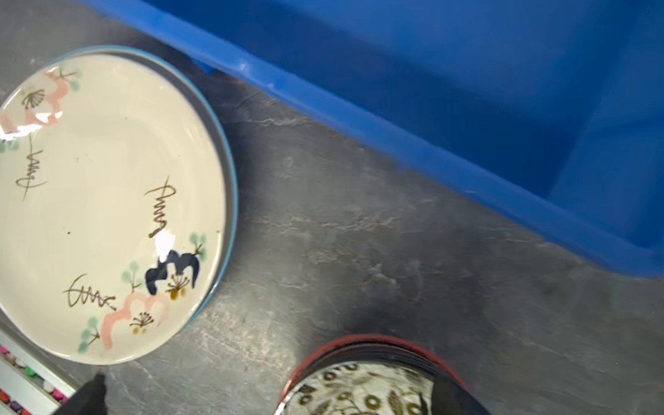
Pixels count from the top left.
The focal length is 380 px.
**Question:** What is the distance between the camera and the surface at <83, 118>?
**Answer:** 247 mm.

**Question:** What's the camera depth reading for the surface at <516, 5>?
**Answer:** 269 mm.

**Question:** Is the separation between the surface at <239, 136> and the camera under 600 mm? Yes or no?
**Answer:** Yes.

**Question:** What's the z-distance of the surface at <643, 278> from the camera?
**Answer:** 277 mm.

**Question:** Please tell me the depth of the surface at <538, 191> as seen from the camera.
**Answer:** 270 mm.

**Question:** How far is the surface at <280, 275> from me, looking through this camera?
**Answer:** 279 mm.

**Question:** What's the depth to the surface at <219, 337>?
**Answer:** 281 mm.

